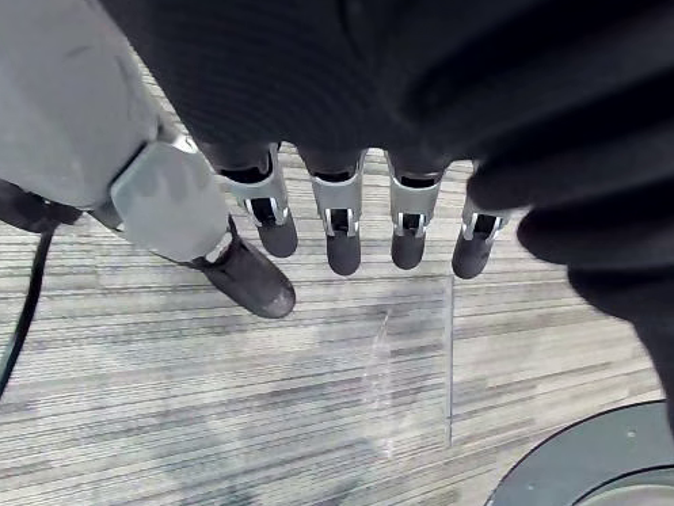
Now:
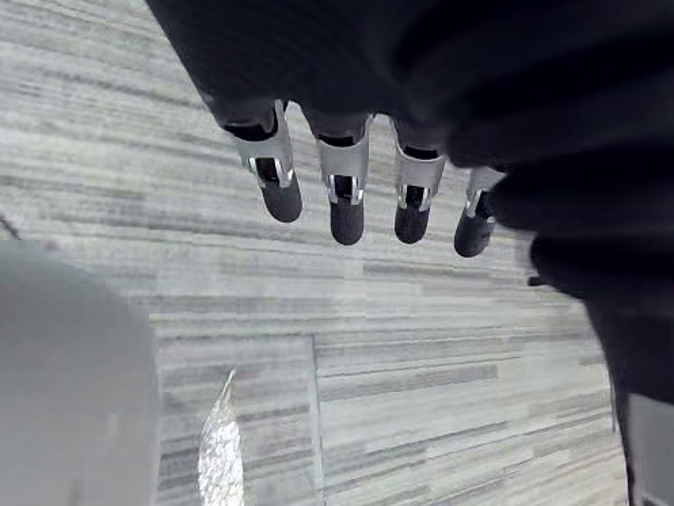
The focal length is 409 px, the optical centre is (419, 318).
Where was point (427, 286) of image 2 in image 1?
hidden
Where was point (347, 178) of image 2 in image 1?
on the gripper
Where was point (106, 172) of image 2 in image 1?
hidden
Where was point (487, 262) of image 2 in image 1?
hidden
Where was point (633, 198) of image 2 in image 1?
on the gripper
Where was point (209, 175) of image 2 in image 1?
hidden
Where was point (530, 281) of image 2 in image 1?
hidden
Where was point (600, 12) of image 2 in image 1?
on the gripper
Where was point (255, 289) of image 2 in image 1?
hidden
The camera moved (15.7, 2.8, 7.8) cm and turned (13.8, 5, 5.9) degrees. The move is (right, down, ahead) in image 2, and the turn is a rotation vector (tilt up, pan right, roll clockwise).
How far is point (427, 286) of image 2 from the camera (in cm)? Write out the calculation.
Match in image 1: hidden, so can't triangulate
Depth ≈ 74.0 cm
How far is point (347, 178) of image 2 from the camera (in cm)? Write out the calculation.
Match in image 1: it moves with the camera, so can't triangulate
Depth ≈ 16.0 cm
